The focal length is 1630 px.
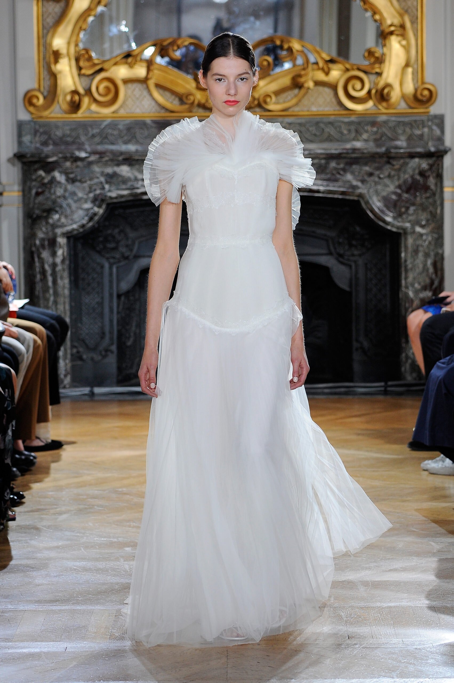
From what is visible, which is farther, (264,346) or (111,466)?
(111,466)

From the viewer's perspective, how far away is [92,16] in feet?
44.8

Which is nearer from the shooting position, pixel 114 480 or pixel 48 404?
pixel 114 480

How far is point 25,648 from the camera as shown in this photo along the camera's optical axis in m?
3.46

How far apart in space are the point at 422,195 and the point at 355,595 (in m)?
9.84

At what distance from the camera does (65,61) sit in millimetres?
13609

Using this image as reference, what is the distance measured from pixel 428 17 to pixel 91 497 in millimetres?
8207

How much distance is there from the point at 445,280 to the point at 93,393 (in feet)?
10.3

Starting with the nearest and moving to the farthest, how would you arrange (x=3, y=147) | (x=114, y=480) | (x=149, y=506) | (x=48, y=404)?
(x=149, y=506)
(x=114, y=480)
(x=48, y=404)
(x=3, y=147)

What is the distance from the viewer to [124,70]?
13648 mm

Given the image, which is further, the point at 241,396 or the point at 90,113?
the point at 90,113

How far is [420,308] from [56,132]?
466 cm

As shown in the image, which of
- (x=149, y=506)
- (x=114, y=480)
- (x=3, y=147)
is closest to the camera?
(x=149, y=506)

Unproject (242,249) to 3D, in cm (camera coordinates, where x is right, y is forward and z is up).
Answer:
(4, 371, 21)

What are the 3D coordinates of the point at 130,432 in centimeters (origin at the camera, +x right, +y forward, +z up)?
(-58, 978, -55)

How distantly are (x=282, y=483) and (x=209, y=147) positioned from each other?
2.57ft

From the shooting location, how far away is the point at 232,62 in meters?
3.60

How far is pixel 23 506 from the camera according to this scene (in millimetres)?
6148

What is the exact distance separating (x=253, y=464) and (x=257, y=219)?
560 millimetres

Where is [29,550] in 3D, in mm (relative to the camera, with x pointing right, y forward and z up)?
(-605, 4992, -637)

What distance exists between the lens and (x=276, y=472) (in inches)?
144

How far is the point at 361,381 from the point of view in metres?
14.4

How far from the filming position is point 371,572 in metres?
4.45
